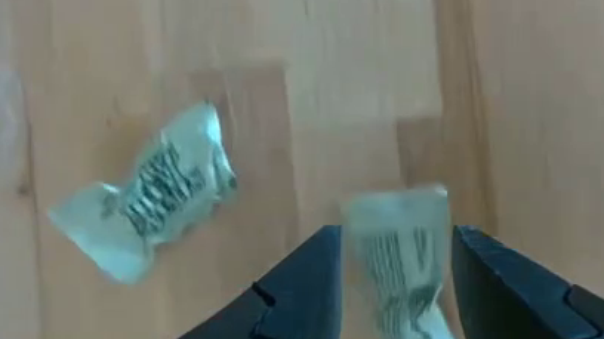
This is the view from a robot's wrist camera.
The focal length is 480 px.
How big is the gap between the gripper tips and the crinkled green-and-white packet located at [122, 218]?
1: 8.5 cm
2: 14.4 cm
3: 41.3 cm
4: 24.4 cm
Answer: 1
